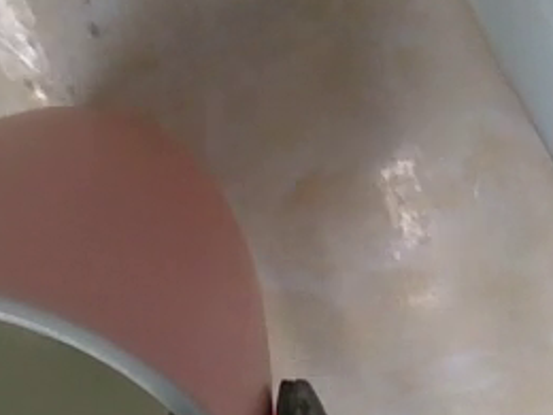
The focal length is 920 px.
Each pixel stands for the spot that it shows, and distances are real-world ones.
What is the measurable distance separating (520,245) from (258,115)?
6.6 cm

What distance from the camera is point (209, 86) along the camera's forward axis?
0.209m

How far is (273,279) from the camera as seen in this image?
22.5cm

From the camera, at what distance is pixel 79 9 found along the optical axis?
0.209 m

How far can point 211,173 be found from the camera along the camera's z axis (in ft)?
0.713

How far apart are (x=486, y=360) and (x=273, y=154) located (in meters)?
0.072

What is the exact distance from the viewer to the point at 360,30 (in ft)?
0.642

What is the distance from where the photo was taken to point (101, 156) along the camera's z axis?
155 millimetres

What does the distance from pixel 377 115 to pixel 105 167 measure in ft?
0.241

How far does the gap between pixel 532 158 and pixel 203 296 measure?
0.322ft

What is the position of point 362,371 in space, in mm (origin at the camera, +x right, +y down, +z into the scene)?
(22, 41, 230)

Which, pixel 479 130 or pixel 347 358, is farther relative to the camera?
pixel 347 358

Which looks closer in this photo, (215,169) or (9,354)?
(9,354)

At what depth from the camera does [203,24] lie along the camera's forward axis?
20.3cm

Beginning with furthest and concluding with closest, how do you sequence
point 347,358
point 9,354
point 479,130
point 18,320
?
point 347,358, point 479,130, point 9,354, point 18,320

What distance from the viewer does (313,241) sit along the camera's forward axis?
0.717 feet

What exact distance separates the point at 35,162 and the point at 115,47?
2.96 inches

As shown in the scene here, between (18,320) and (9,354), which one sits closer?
(18,320)

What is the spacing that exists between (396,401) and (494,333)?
3.2cm

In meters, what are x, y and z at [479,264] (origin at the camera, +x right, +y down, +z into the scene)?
(0.047, 0.013, 0.211)

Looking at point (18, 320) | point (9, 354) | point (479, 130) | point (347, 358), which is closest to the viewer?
point (18, 320)

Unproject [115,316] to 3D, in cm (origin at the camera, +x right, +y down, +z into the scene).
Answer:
(-1.9, 1.3, 10.8)

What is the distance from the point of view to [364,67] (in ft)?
0.652
